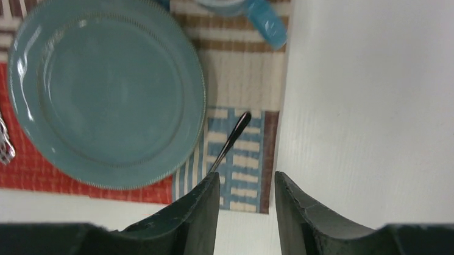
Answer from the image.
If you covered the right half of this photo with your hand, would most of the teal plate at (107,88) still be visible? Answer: yes
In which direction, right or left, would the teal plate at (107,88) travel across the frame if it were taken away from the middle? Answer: left
